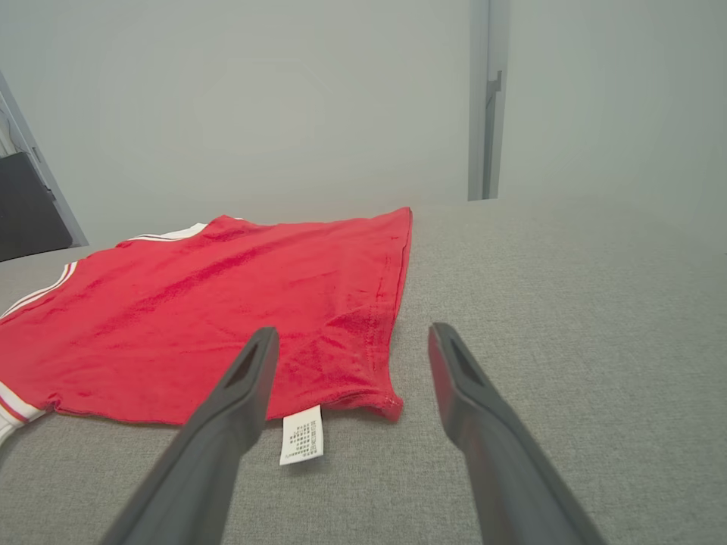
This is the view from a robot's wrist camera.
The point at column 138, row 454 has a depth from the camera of 22.1 centimeters.
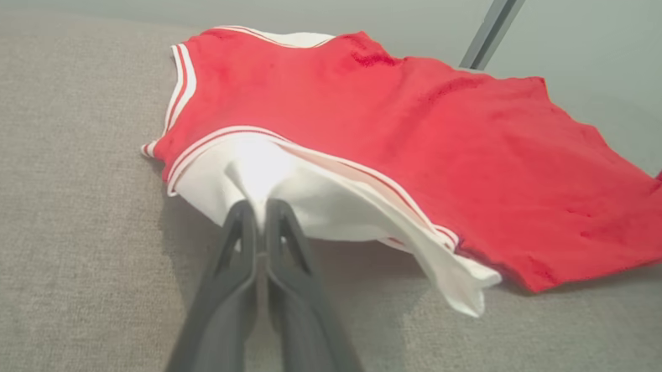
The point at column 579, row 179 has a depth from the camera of 35.4 centimeters.
